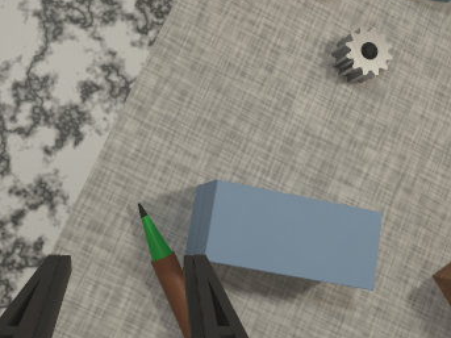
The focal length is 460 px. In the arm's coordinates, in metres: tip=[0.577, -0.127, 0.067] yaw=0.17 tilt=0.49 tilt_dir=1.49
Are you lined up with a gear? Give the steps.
Gear: pixel (353, 57)
Spot straight below the gripper: (107, 236)
Error right in the image ≈ 0.142 m
Error up in the image ≈ 0.106 m
Image right, in the arm's axes = (cos(yaw), sin(yaw)) = (cos(0.17), sin(0.17)) = (0.986, 0.169)
Image up, in the arm's axes = (-sin(yaw), cos(yaw)) = (-0.169, 0.986)
Move = error right × image right + error up × image up = 0.142 × (0.986, 0.169) + 0.106 × (-0.169, 0.986) = (0.122, 0.129) m
Target = tip + move = (0.577, -0.127) + (0.122, 0.129) = (0.699, 0.002) m
Distance to move = √(0.122² + 0.129²) = 0.178 m
Lined up (within 0.02 m)? 0.178 ≥ 0.02, so no
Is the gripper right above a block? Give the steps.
Block: pixel (284, 234)
Spot straight below the gripper: (107, 236)
Error right in the image ≈ 0.085 m
Error up in the image ≈ 0.003 m
Image right, in the arm's axes = (cos(yaw), sin(yaw)) = (cos(0.17), sin(0.17)) = (0.986, 0.169)
Image up, in the arm's axes = (-sin(yaw), cos(yaw)) = (-0.169, 0.986)
Move = error right × image right + error up × image up = 0.085 × (0.986, 0.169) + 0.003 × (-0.169, 0.986) = (0.083, 0.017) m
Target = tip + move = (0.577, -0.127) + (0.083, 0.017) = (0.660, -0.110) m
Distance to move = √(0.083² + 0.017²) = 0.085 m
Lined up (within 0.02 m)? 0.085 ≥ 0.02, so no
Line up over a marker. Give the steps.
Marker: pixel (170, 279)
Spot straight below the gripper: (107, 236)
Error right in the image ≈ 0.034 m
Error up in the image ≈ -0.022 m
Image right, in the arm's axes = (cos(yaw), sin(yaw)) = (cos(0.17), sin(0.17)) = (0.986, 0.169)
Image up, in the arm's axes = (-sin(yaw), cos(yaw)) = (-0.169, 0.986)
Move = error right × image right + error up × image up = 0.034 × (0.986, 0.169) + (-0.022) × (-0.169, 0.986) = (0.037, -0.016) m
Target = tip + move = (0.577, -0.127) + (0.037, -0.016) = (0.614, -0.143) m
Distance to move = √(0.037² + (-0.016)²) = 0.040 m
Already lined up (within 0.02 m)? 0.040 ≥ 0.02, so no
